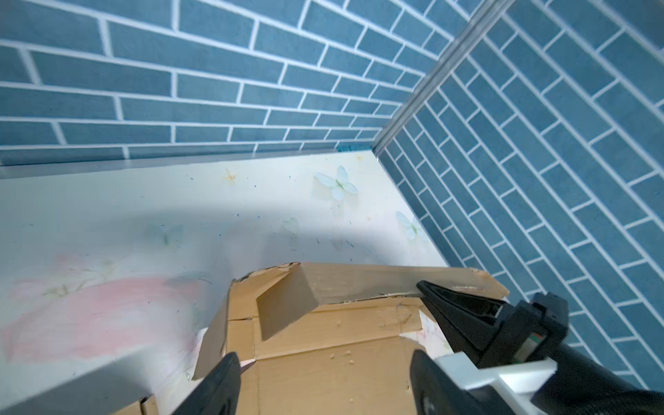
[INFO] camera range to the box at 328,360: 13.4 inches.
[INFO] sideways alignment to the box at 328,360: 0.5 inches to the right.
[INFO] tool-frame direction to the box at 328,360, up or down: Down.
